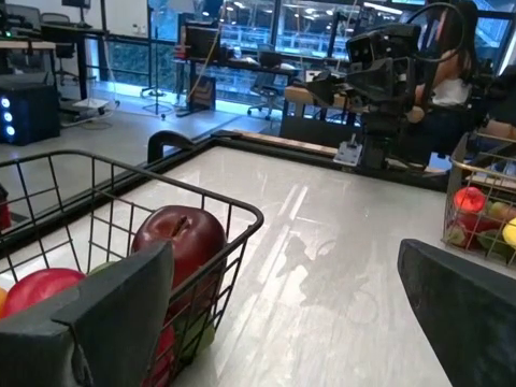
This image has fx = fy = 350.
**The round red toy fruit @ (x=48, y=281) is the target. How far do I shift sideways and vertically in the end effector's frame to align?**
left 6.0 in, down 3.2 in

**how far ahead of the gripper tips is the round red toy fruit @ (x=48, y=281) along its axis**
approx. 4.2 in

